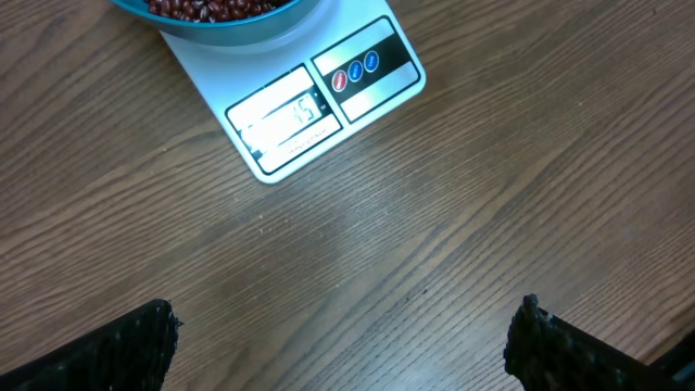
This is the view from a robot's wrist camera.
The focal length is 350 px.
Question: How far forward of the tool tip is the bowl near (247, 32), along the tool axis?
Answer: 15.1 cm

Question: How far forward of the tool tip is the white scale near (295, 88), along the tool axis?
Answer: 19.4 cm

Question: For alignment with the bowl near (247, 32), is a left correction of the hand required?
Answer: yes

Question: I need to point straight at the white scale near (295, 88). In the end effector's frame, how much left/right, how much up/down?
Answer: 3.8 cm to the left, then 3.0 cm up

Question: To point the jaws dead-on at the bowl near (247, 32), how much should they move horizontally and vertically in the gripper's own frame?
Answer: 5.8 cm to the left, then 6.8 cm up

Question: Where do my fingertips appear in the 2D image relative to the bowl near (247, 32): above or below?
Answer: below

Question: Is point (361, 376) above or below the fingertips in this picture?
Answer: below

